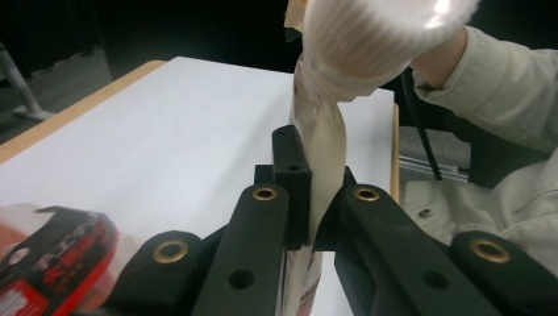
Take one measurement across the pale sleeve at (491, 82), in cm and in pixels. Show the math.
Physical size ≈ 10.6 cm
Edge pixels: (480, 126), (503, 42)
Size in pixels = sqrt((503 - 480)^2 + (126 - 42)^2) = 87 px
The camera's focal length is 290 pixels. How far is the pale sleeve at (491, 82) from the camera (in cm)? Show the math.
Distance = focal length * physical size / size in pixels = 290 * 10.6 / 87 = 35.3 cm
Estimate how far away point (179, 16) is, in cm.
118.3
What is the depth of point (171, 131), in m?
0.457
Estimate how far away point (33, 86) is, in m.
1.858
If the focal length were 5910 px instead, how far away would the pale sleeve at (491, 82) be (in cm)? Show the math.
Distance = focal length * physical size / size in pixels = 5910 * 10.6 / 87 = 720.1 cm
